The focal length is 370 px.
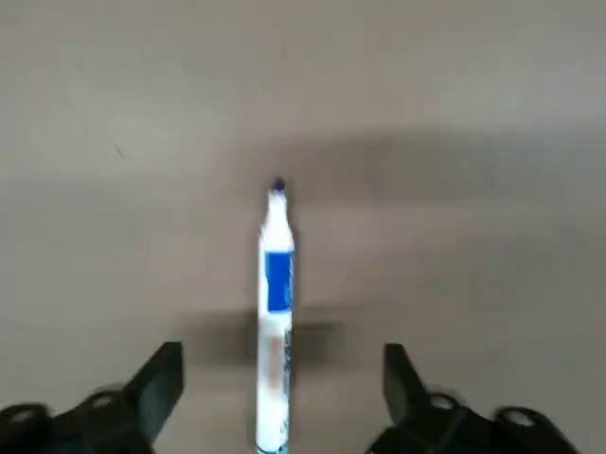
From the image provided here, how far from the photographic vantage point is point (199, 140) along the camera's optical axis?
17.1 centimetres

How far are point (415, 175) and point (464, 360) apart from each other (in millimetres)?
101

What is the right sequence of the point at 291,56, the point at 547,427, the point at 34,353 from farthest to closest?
the point at 34,353, the point at 291,56, the point at 547,427

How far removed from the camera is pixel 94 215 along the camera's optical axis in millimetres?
177

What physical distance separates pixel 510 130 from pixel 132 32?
0.584 ft

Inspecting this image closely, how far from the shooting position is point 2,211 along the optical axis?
0.177 metres

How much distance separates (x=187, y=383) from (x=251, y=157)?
0.123 metres

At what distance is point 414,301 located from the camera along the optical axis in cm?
18.5

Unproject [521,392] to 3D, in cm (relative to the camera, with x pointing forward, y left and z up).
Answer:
(19.4, -11.6, -8.5)

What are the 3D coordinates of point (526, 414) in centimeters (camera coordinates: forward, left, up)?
(9.0, -5.5, -4.5)

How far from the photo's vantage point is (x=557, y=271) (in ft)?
0.598

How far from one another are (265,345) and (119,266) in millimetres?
83

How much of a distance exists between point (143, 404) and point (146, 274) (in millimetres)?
86

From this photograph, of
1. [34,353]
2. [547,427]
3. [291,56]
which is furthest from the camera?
[34,353]

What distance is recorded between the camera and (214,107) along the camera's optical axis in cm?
16.8

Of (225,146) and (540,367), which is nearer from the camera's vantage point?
(225,146)

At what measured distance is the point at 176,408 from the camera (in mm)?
196

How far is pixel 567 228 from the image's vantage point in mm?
178

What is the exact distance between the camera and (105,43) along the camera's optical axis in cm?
16.3

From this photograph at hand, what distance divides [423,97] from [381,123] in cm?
2.2

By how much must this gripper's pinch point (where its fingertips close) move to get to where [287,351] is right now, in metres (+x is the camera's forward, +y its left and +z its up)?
(0.023, 0.000, -0.008)

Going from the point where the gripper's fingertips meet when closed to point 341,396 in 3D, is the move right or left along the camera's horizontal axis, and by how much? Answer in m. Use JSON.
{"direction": "right", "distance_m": 0.028}

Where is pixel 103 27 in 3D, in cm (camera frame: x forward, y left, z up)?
(16.2, 8.9, 9.1)

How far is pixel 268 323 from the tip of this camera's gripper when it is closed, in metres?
0.022

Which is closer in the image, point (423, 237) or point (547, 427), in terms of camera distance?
point (547, 427)

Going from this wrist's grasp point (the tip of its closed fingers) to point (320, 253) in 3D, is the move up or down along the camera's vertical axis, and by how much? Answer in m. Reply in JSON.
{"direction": "up", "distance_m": 0.040}

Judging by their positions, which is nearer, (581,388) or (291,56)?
(291,56)
